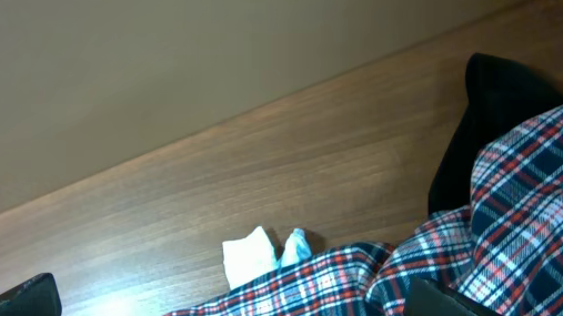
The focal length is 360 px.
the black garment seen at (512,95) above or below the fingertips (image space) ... above
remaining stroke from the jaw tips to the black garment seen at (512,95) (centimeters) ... 32.0
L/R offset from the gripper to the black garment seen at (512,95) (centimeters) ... 29.9 to the right
